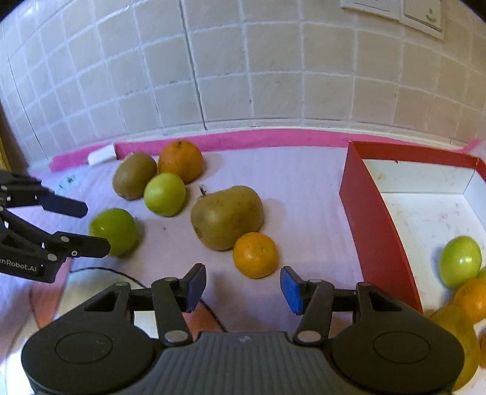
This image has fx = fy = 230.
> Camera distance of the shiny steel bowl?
Not in this picture.
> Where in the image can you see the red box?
x=375, y=218
